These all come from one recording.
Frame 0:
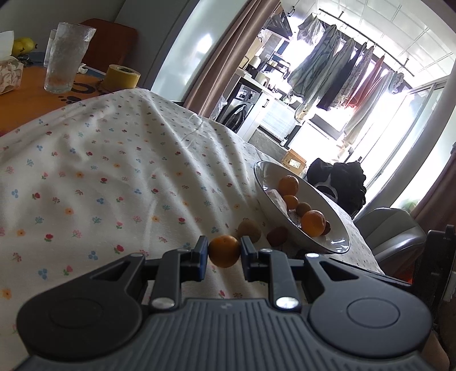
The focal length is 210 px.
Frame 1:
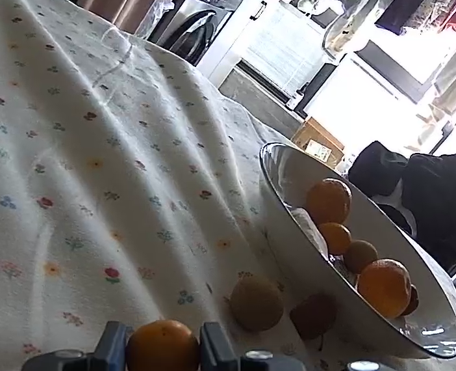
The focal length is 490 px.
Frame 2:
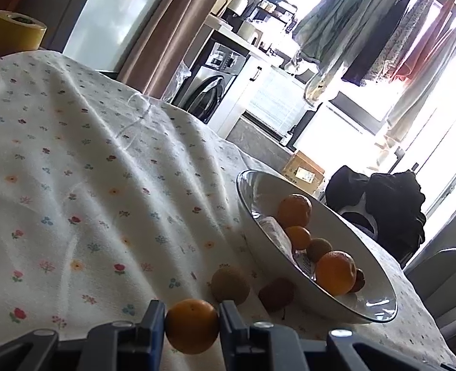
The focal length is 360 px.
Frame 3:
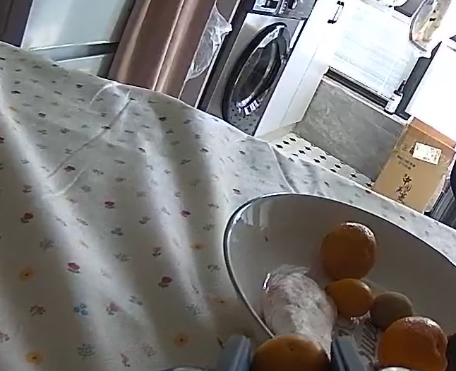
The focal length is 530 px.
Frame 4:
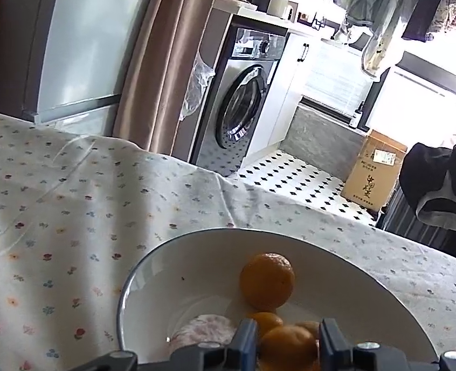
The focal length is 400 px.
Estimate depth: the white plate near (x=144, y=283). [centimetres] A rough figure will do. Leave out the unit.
23

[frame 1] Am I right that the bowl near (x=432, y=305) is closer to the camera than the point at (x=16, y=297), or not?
no

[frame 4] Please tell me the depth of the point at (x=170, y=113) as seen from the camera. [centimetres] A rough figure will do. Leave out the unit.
128

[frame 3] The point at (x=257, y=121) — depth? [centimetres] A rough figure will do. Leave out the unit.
225

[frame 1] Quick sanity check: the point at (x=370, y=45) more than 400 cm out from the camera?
no

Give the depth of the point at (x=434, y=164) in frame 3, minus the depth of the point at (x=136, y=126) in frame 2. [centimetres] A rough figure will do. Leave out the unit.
194

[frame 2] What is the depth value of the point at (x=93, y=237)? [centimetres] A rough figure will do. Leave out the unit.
20

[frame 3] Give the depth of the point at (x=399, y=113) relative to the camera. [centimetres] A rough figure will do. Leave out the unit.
269

